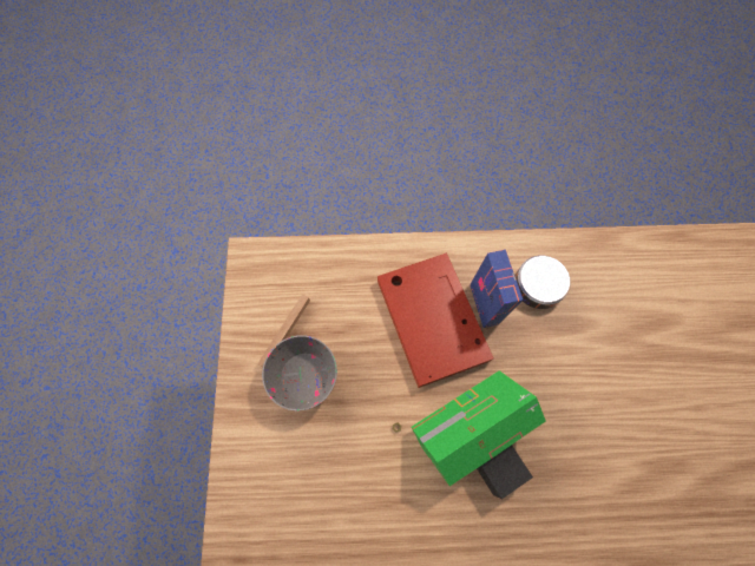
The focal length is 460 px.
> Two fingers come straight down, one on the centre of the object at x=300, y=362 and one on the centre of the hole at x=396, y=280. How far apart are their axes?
~21 cm
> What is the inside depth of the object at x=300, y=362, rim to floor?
~5 cm
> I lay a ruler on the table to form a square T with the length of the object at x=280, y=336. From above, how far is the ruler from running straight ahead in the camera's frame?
~61°
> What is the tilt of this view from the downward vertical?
~20°
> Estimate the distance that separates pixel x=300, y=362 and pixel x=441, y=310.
~24 cm
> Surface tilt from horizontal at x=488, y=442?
~37°
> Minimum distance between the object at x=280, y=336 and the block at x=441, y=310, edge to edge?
~12 cm
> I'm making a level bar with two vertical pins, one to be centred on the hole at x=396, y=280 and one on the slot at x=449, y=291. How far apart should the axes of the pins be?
~9 cm
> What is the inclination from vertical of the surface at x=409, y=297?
~90°
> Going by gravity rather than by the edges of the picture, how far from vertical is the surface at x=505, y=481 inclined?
~90°
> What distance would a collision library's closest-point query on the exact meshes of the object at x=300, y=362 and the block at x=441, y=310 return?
~11 cm
